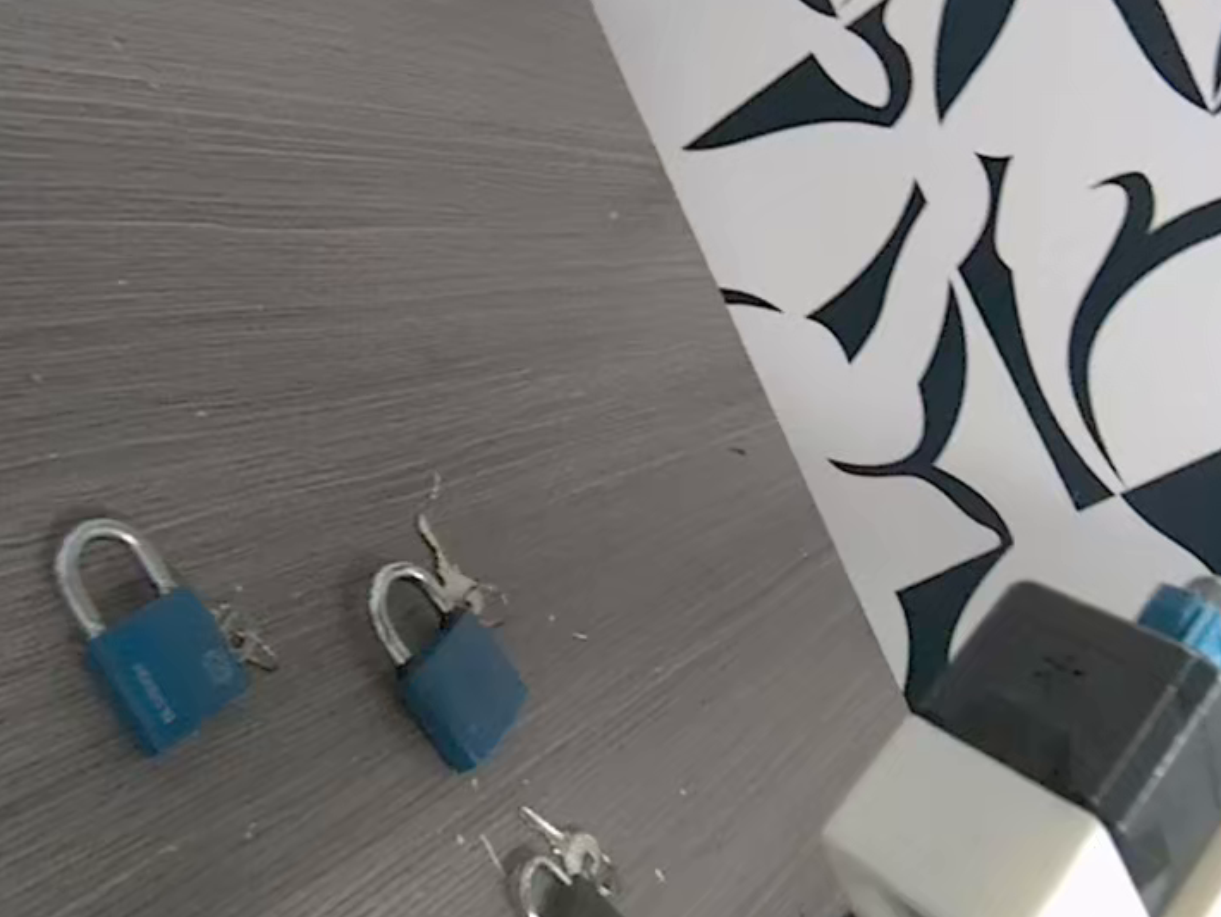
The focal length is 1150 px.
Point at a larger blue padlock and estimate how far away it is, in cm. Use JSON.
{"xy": [171, 670], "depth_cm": 32.4}
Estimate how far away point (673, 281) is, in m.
0.701
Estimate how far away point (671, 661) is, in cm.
54.6
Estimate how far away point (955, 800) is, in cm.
14.1
